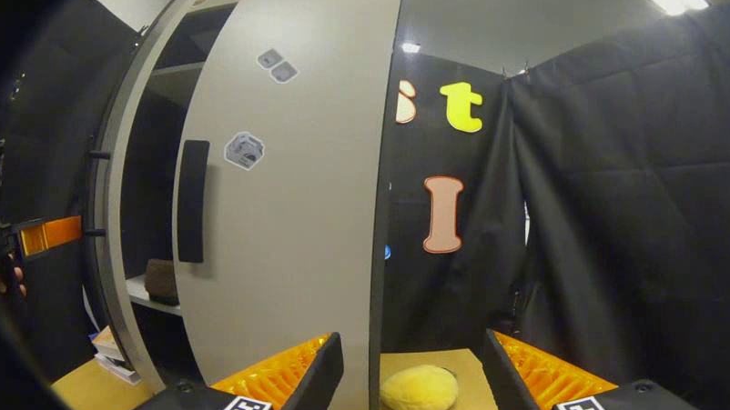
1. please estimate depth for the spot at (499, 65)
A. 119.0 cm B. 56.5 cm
A
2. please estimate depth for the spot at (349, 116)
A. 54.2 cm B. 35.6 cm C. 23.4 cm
B
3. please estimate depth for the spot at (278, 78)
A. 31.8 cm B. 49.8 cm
A
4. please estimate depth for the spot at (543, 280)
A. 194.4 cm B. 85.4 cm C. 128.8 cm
B
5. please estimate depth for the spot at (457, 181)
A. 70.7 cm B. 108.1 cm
B
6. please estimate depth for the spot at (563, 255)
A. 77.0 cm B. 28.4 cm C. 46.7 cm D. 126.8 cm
A
